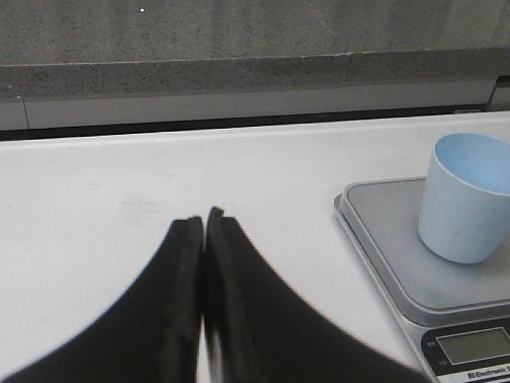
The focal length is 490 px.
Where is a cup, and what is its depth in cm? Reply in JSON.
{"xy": [473, 204], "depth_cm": 34.7}
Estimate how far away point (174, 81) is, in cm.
56.2
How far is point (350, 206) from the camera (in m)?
0.452
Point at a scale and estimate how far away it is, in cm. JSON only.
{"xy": [459, 314], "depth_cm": 36.2}
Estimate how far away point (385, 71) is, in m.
0.598
